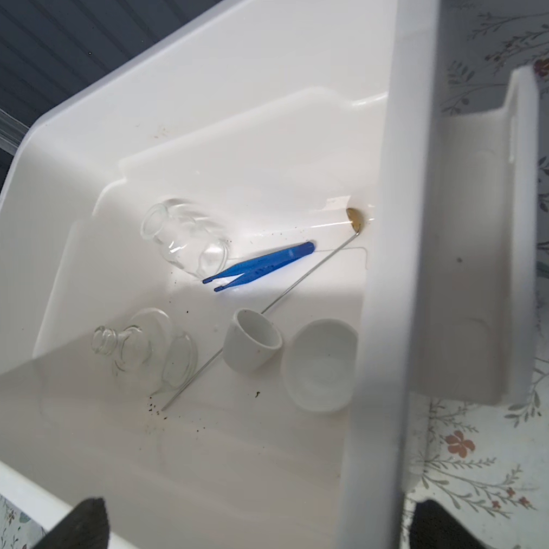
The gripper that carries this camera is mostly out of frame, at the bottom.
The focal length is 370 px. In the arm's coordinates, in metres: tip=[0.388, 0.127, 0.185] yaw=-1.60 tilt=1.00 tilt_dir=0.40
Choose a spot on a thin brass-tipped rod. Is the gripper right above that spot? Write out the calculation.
Thin brass-tipped rod: pixel (287, 294)
Going straight down, the gripper lands at: (405, 495)
Error right in the picture: about -0.076 m
Error up in the picture: about 0.149 m
Picture right, in the arm's axes = (cos(yaw), sin(yaw)) = (cos(-1.60), sin(-1.60)) = (-0.029, -1.000)
Picture up, in the arm's axes = (-sin(yaw), cos(yaw)) = (1.000, -0.029)
Move = error right * picture right + error up * picture up = -0.076 * (-0.029, -1.000) + 0.149 * (1.000, -0.029) = (0.151, 0.072) m
Target = tip + move = (0.388, 0.127) + (0.151, 0.072) = (0.539, 0.199) m
Length of the move = sqrt(0.151^2 + 0.072^2) = 0.167 m
Lined up (within 0.02 m)? 0.167 >= 0.02, so no
